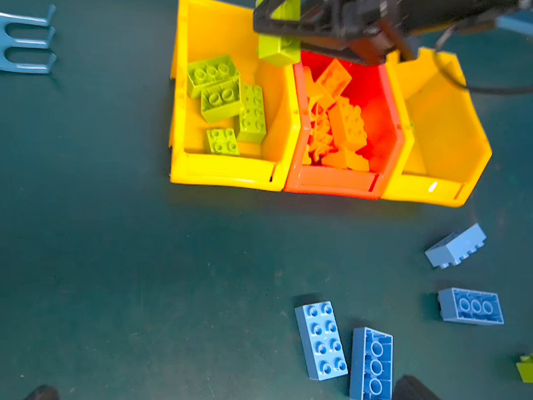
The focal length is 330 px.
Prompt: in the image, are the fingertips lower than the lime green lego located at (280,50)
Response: Yes.

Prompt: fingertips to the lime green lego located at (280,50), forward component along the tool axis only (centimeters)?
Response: Around 19.4 cm forward.

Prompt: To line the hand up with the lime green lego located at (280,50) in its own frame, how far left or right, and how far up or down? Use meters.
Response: The gripper should go 0.045 m to the right and 0.074 m up.

